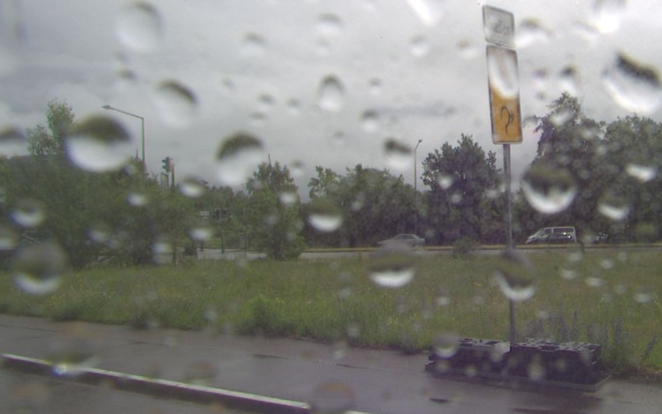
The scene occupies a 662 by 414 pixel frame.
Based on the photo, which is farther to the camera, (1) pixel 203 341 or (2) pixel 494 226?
(2) pixel 494 226

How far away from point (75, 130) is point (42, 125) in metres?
1.08

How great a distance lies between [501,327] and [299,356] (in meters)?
2.80

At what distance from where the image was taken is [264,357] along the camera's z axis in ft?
27.3

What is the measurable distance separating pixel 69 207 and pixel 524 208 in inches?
2325

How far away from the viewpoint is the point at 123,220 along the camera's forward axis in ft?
89.0

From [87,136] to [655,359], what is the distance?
25884mm

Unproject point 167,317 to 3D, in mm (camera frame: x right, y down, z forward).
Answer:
(-2477, 1663, 11324)

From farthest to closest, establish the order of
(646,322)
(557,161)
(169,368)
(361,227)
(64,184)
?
(361,227) > (557,161) > (64,184) > (646,322) > (169,368)

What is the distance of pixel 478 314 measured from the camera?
35.0 ft

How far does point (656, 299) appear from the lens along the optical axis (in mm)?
13489

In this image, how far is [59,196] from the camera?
88.6ft

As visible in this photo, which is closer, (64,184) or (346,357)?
(346,357)

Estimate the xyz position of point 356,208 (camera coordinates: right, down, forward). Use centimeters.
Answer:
(267, 8, 6895)

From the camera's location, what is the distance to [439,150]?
234 feet

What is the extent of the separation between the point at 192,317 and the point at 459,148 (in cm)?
5940

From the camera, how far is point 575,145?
4459 cm

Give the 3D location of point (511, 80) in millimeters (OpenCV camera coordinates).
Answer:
(1854, -1255, 7011)

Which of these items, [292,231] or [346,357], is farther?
[292,231]

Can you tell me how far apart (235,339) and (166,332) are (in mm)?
1481

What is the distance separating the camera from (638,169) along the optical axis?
138ft

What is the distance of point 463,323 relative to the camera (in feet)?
31.7

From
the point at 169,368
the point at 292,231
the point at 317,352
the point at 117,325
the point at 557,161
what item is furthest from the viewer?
the point at 557,161
